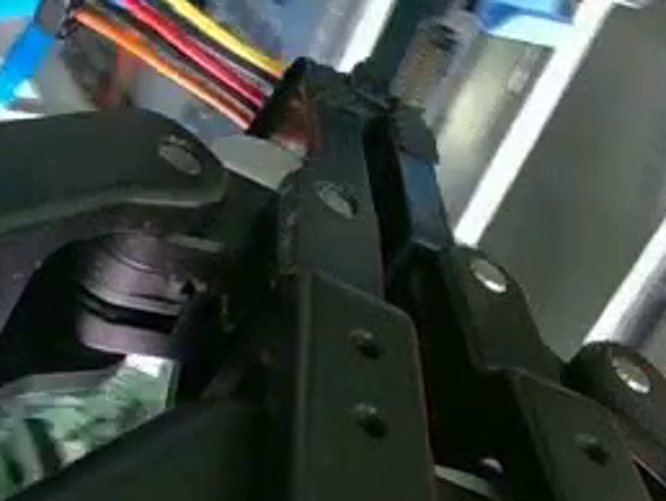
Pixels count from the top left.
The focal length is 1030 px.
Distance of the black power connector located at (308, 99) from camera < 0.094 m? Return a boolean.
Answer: false
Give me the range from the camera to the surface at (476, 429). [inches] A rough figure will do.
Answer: It's about 4 in away.
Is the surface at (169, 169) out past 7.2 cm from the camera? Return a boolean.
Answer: true
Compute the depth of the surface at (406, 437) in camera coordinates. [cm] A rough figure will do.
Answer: Somewhere near 8 cm.
